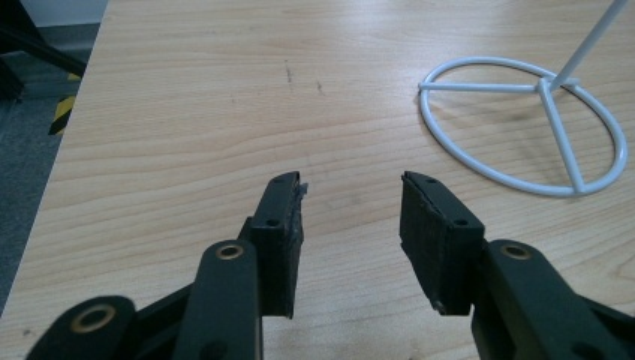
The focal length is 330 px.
**If you stretched a string from the spot at pixel column 105, row 180 straight to the spot at pixel column 262, row 110, how long would it be?
A. 0.025 m
B. 0.051 m
C. 0.104 m**
C

**If you stretched a string from the spot at pixel column 276, row 68 straight to the spot at pixel column 444, row 170, how long would it be?
A. 0.147 m
B. 0.205 m**
A

**If you stretched a string from the spot at pixel column 155, row 210 straight to the spot at pixel column 447, row 326, how long would it be?
A. 0.094 m
B. 0.056 m
C. 0.155 m**
C

**Can you tell me which is farther away, the spot at pixel column 444, row 170 or the spot at pixel column 447, row 326?
A. the spot at pixel column 447, row 326
B. the spot at pixel column 444, row 170**
B

**Would you say the spot at pixel column 155, row 210 lies more than 0.4 m from where the camera is?
A. Yes
B. No**
B

**Distance of the spot at pixel column 105, row 180 from the lens?
A. 0.065 m
B. 0.183 m
C. 0.038 m
D. 0.109 m**
B

**For this image, is the spot at pixel column 262, row 110 less than 0.4 m away from the camera?
A. No
B. Yes**
B

